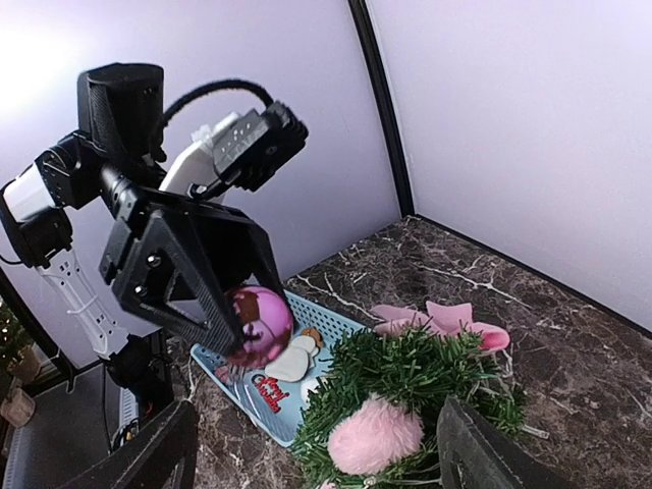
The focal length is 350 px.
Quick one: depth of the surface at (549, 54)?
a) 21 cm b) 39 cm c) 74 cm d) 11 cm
b
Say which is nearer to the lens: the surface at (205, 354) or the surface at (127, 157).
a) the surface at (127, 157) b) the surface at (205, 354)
a
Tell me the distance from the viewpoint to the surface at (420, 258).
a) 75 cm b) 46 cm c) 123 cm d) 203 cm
a
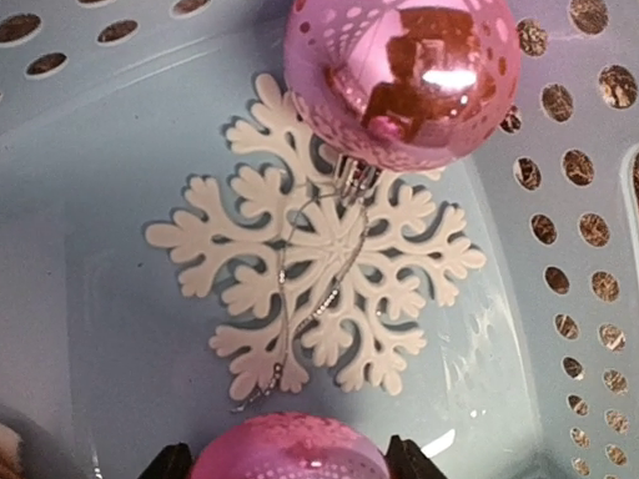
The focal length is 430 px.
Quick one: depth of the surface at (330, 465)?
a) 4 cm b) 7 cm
b
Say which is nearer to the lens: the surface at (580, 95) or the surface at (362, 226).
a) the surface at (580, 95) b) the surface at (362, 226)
a
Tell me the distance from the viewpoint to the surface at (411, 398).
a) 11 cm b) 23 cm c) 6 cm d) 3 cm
a
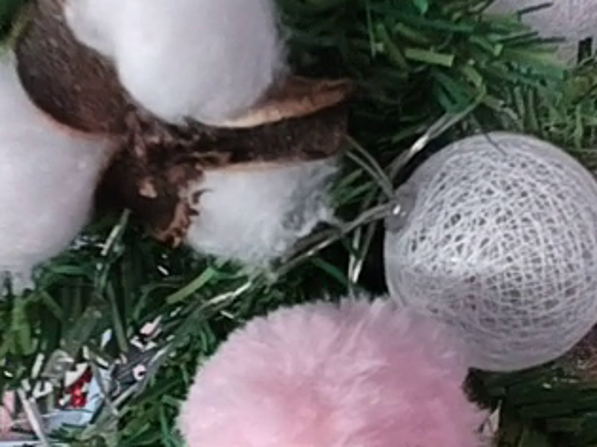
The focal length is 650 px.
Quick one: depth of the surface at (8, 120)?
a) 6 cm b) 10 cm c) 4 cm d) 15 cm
b
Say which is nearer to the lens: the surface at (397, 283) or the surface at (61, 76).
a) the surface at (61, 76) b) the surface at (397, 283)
a
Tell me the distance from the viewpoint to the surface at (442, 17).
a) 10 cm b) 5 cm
a
